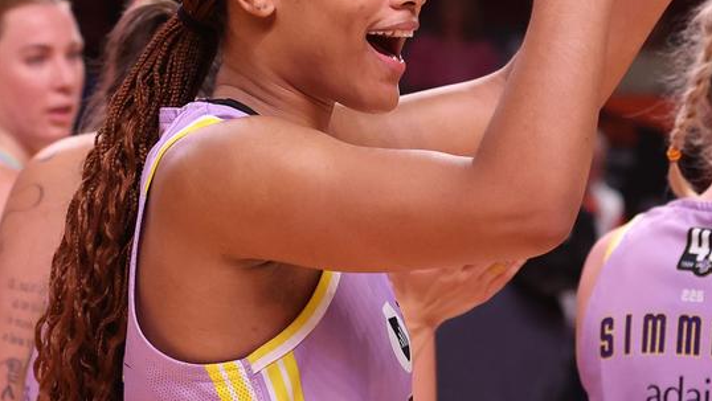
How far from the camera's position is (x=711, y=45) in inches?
111

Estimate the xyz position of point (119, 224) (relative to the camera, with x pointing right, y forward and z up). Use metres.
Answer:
(-0.27, 2.03, -0.03)

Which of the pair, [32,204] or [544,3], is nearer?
[544,3]

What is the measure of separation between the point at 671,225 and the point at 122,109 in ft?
3.36

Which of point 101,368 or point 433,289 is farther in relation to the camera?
point 433,289

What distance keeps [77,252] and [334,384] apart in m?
0.36

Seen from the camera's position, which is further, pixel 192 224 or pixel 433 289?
pixel 433 289

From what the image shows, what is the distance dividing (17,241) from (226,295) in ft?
3.37

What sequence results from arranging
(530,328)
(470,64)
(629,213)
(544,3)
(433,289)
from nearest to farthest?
(544,3)
(433,289)
(530,328)
(629,213)
(470,64)

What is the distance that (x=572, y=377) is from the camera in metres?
7.11

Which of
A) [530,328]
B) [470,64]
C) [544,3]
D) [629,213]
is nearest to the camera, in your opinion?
[544,3]

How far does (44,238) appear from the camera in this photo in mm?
2809

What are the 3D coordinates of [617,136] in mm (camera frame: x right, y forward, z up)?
(1444, 9840, 352)

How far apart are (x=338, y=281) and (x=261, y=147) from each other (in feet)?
0.74

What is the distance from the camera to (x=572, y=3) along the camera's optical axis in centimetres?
175

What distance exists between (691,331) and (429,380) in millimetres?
402

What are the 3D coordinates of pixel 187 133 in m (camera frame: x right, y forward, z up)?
(-0.18, 1.91, 0.07)

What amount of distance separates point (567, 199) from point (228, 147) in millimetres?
359

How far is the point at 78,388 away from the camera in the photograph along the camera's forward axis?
2.07m

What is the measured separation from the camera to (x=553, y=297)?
4579 mm

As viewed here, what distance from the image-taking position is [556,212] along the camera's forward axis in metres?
1.72

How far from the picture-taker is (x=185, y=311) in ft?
6.23

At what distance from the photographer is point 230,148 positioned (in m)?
1.83
